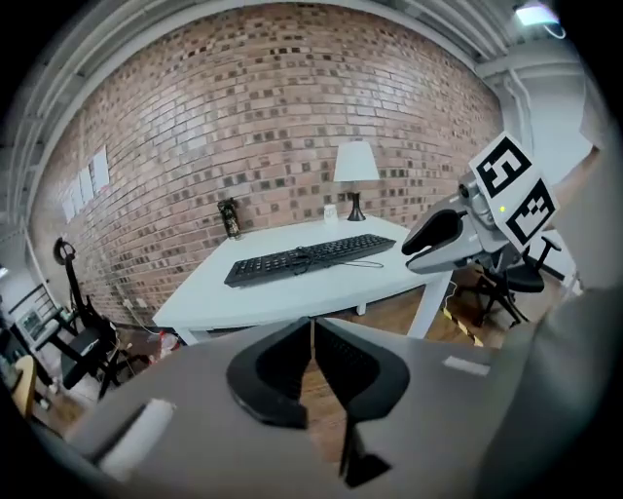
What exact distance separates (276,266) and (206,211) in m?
0.660

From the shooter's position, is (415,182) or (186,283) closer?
(186,283)

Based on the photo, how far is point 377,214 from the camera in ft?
2.870

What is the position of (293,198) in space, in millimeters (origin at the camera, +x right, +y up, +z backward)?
(-92, 259, -761)

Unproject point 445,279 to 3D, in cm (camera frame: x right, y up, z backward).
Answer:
(33.9, -8.2, -28.9)

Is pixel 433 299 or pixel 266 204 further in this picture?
pixel 266 204

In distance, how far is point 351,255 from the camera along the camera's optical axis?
1.209 ft

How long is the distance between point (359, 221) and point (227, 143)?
2.571ft

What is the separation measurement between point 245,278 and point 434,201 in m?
1.329

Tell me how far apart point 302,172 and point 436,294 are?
760 millimetres

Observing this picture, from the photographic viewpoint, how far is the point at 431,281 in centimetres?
29.4

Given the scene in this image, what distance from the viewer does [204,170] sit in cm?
62.1

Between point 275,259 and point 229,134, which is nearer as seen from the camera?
point 275,259

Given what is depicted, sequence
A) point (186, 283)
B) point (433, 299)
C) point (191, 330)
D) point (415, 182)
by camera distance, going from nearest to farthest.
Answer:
point (191, 330) → point (433, 299) → point (186, 283) → point (415, 182)

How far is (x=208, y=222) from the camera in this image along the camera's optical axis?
0.722 metres

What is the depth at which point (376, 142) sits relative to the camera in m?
0.711

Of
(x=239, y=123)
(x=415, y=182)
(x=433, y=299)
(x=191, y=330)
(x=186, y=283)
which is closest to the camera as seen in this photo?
(x=191, y=330)

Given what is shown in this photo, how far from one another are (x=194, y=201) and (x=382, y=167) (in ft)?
3.598

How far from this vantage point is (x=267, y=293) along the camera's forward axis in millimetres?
296

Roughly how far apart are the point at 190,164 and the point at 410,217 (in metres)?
1.412

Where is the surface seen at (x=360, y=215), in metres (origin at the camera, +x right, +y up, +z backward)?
(0.253, 0.157, -0.717)

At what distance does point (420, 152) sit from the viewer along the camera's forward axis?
764mm

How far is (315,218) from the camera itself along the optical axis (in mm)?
821
